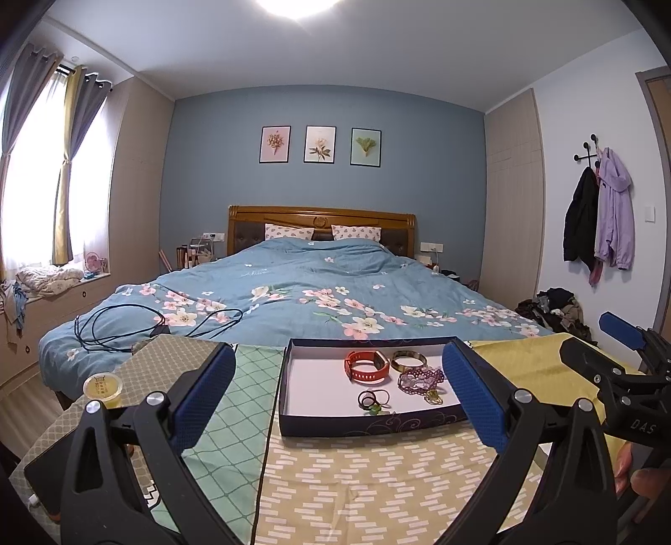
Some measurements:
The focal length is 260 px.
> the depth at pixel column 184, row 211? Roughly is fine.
239cm.
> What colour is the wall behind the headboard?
Greyish blue
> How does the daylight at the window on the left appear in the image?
Very bright and overexposed
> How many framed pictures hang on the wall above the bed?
There are three framed pictures above the bed.
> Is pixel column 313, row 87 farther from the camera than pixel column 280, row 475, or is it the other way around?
Pixel column 313, row 87.
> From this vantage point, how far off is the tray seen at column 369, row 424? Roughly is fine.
23cm.
